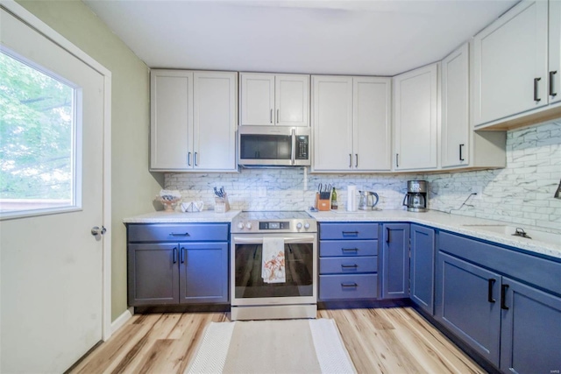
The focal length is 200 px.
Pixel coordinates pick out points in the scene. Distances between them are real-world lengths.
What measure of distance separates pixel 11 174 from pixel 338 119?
2507 millimetres

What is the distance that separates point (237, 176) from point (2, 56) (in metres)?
1.81

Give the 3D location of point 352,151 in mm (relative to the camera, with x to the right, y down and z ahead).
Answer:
(835, -415, 2307)

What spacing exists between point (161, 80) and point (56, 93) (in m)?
1.10

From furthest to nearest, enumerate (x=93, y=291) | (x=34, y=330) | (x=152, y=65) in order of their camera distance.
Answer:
(x=152, y=65), (x=93, y=291), (x=34, y=330)

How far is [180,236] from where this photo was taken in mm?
1840

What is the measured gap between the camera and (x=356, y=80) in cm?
229

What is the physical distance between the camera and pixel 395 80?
7.45 ft

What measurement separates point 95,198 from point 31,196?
0.37 meters

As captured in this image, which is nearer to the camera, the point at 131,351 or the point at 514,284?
the point at 514,284

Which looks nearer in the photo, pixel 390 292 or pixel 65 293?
pixel 65 293

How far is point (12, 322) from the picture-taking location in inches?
40.0

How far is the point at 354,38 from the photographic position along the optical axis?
1.70 m

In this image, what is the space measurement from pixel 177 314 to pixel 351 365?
5.16 feet

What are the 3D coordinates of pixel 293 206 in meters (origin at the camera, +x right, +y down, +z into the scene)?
(0.16, 0.25, 2.56)

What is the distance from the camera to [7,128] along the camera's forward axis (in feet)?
3.30

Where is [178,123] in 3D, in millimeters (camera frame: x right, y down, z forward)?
(-1117, -690, 2186)

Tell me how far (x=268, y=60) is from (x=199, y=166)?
52.1 inches

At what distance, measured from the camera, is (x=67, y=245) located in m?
1.29

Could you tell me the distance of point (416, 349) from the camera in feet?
4.93

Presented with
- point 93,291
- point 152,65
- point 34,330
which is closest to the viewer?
point 34,330

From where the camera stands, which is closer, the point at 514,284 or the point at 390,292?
the point at 514,284

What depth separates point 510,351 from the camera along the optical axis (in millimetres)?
1146
